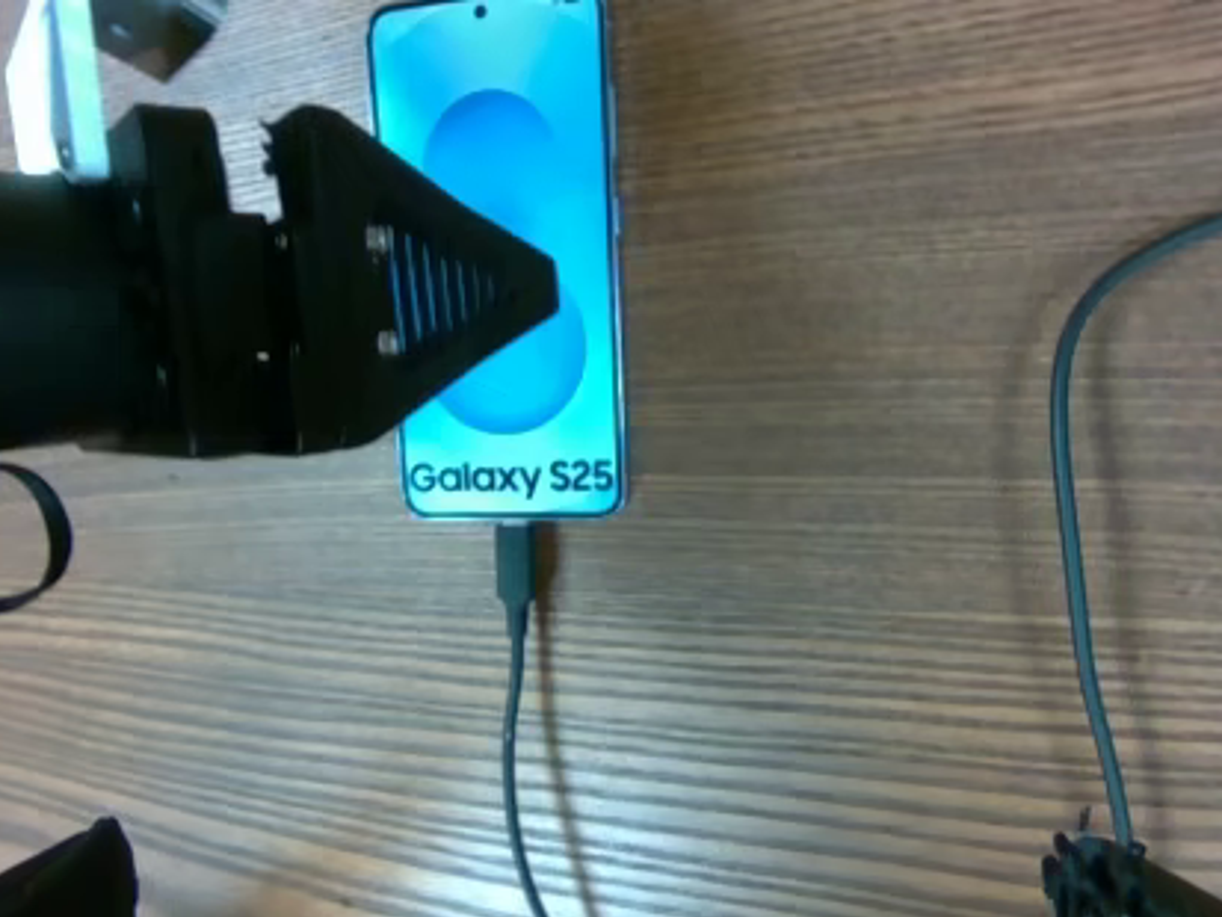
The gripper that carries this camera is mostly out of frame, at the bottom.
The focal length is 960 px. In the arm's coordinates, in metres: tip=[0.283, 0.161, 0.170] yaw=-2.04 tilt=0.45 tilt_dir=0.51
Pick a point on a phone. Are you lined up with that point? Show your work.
Phone: pixel (492, 69)
Spot straight below the gripper: (850, 544)
Error right in the image ≈ -0.100 m
Error up in the image ≈ 0.129 m
Image right, in the arm's axes = (cos(yaw), sin(yaw)) = (cos(-2.04), sin(-2.04)) = (-0.452, -0.892)
Image up, in the arm's axes = (-sin(yaw), cos(yaw)) = (0.892, -0.452)
Move = error right × image right + error up × image up = -0.100 × (-0.452, -0.892) + 0.129 × (0.892, -0.452) = (0.160, 0.031) m
New position = tip + move = (0.283, 0.161) + (0.160, 0.031) = (0.443, 0.192) m
Length of the move = √(0.160² + 0.031²) = 0.163 m
Lined up (within 0.02 m)? 0.163 ≥ 0.02, so no
